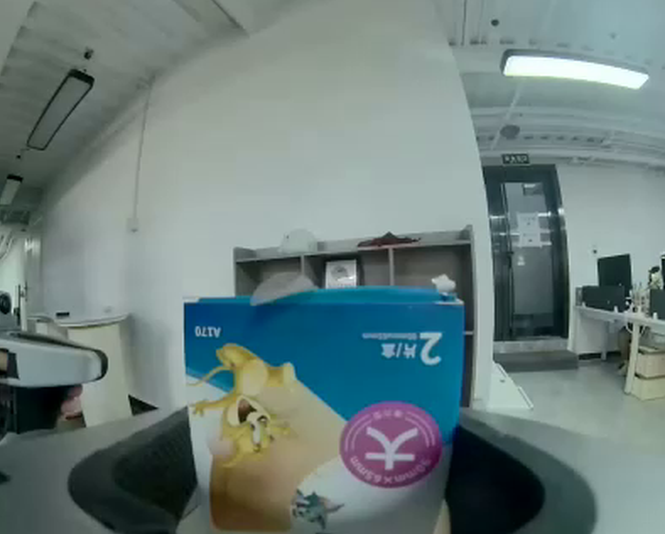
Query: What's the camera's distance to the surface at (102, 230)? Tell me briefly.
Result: Somewhere near 160.9 centimeters.
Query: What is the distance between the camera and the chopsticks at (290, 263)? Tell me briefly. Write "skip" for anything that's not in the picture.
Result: skip
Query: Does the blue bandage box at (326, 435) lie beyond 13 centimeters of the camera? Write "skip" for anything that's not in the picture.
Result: no
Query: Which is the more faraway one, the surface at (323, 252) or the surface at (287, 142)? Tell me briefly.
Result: The surface at (287, 142) lies farther out.
